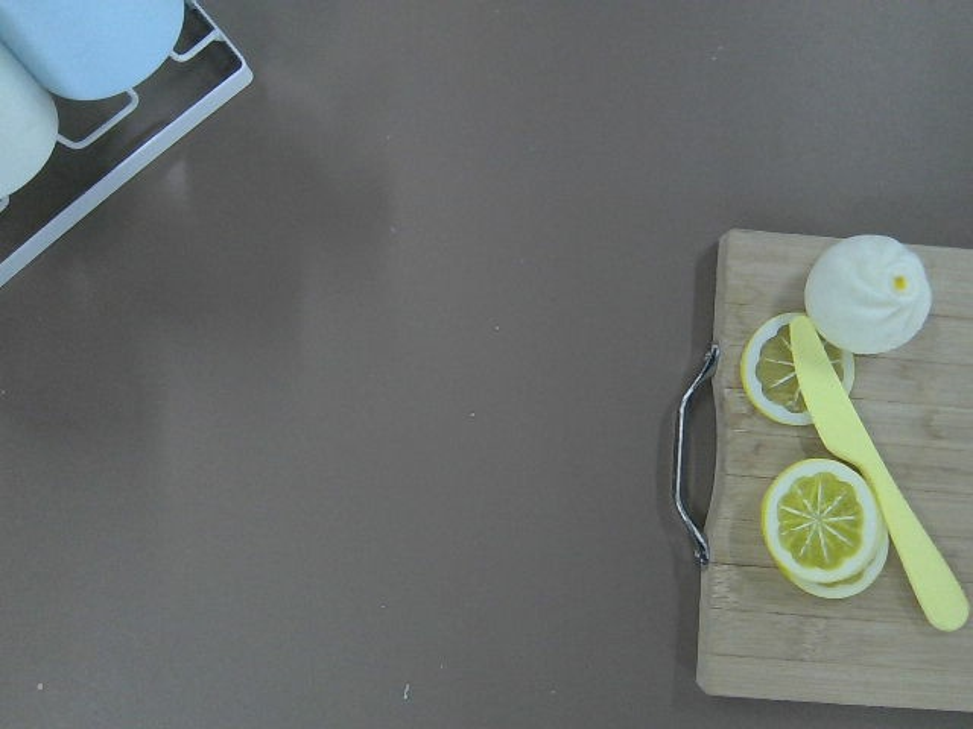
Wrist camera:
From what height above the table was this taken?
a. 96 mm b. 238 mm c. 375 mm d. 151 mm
c.
